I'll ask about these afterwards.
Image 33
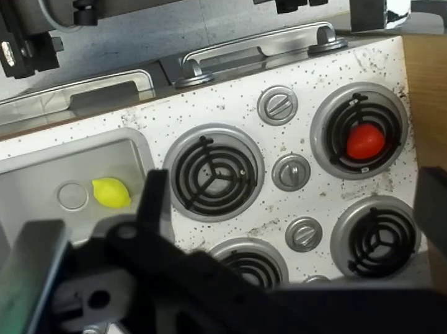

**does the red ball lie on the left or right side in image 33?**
Right.

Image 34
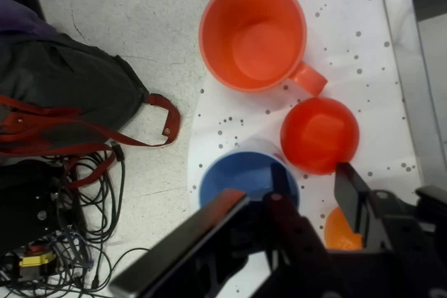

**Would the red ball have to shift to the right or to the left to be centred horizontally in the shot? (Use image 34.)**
Left.

